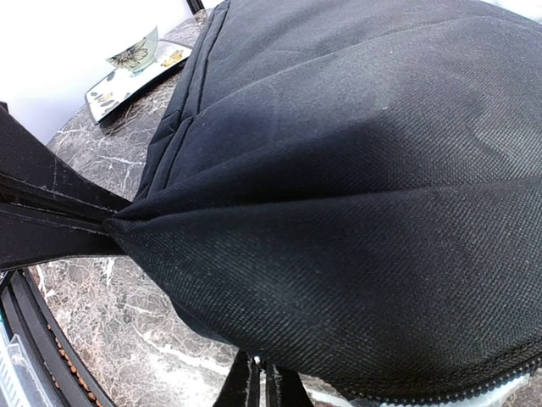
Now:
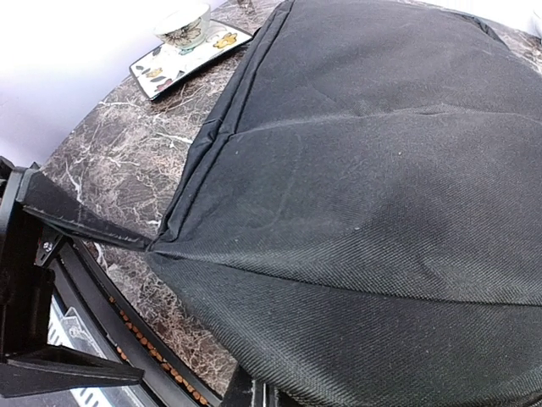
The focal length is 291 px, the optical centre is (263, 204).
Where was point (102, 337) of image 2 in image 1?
[39, 364]
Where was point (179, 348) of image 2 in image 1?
[101, 376]
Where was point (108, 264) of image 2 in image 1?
[47, 290]
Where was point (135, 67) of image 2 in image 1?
[90, 94]
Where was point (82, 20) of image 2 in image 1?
[38, 50]
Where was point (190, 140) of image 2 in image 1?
[126, 160]
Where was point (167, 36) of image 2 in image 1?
[114, 59]
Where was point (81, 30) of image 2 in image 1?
[38, 60]
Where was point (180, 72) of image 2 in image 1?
[128, 94]
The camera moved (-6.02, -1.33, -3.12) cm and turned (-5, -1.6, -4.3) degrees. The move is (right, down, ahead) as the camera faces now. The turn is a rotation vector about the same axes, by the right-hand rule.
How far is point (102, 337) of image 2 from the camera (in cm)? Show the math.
In image 1: (39, 364)
Lens distortion: too large to triangulate
Depth: about 24.4 cm
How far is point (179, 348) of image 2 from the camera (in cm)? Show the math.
In image 1: (101, 376)
Lens distortion: too large to triangulate
Depth: about 22.3 cm
